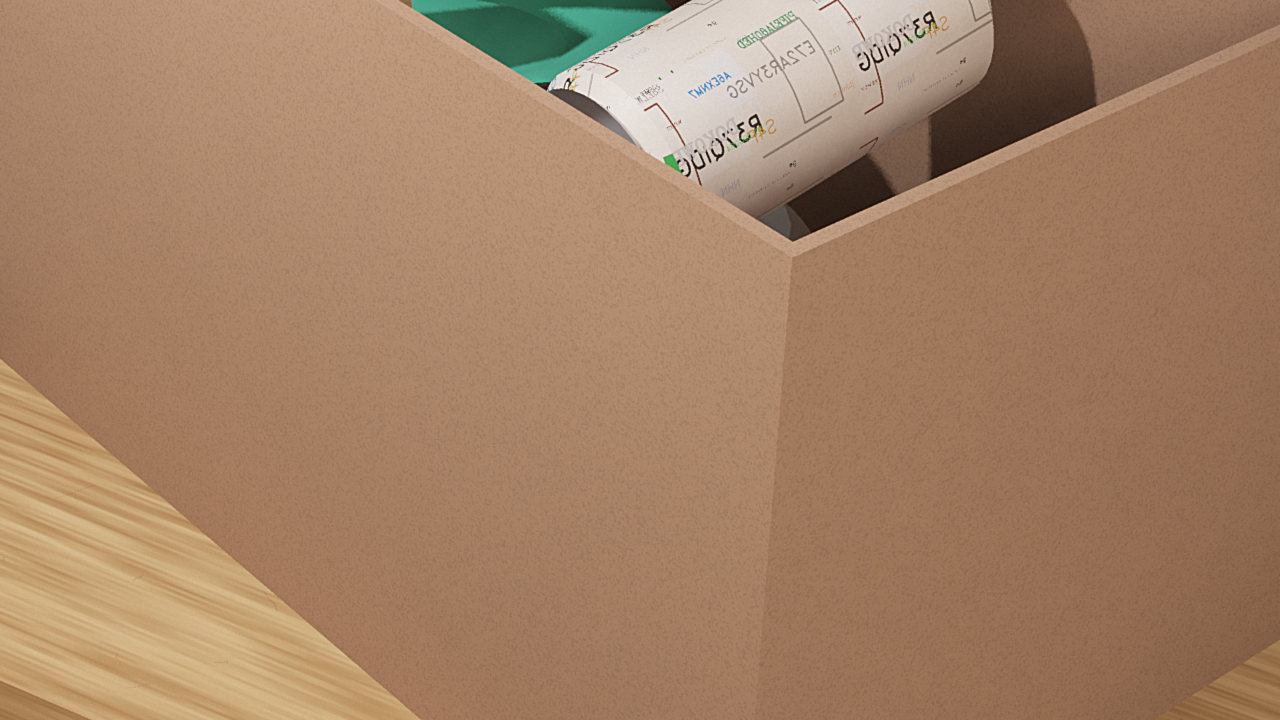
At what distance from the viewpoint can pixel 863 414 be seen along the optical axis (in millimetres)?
654

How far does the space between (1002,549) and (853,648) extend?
0.171 feet

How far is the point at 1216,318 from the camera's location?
0.743m

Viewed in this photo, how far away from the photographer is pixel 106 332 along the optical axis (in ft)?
2.891

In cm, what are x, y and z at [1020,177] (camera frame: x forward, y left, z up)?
(65.3, -8.6, 4.1)

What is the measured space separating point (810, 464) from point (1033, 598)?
0.122m

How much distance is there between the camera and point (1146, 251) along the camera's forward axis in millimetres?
704

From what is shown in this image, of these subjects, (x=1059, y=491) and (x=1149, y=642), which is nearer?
(x=1059, y=491)

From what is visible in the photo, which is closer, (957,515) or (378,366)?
(957,515)

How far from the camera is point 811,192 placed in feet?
3.301

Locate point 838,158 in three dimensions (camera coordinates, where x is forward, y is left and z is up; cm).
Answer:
(83.2, -5.7, 5.8)

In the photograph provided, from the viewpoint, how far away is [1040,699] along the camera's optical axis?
2.536 ft

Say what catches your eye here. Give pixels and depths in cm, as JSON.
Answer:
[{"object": "jar", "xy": [780, 86], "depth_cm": 80.8}]

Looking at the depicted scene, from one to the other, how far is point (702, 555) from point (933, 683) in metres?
0.090

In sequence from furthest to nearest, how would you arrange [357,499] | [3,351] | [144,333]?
[3,351]
[144,333]
[357,499]

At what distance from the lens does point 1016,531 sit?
0.724 metres

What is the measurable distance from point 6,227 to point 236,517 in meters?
0.131

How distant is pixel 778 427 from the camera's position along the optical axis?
63.4 centimetres
